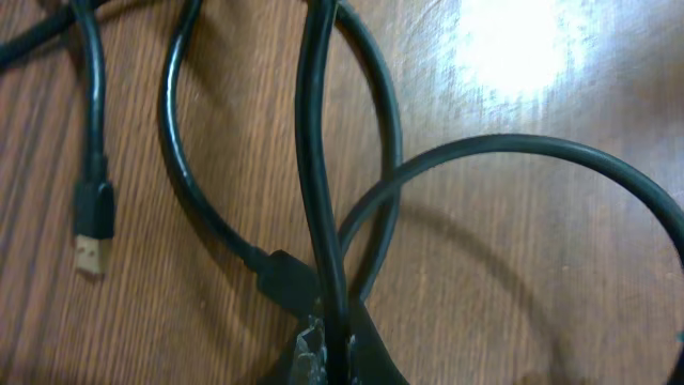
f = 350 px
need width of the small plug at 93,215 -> Maybe 0.014m.
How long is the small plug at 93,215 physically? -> It's about 0.033m long.
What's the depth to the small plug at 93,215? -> Depth: 0.125m.
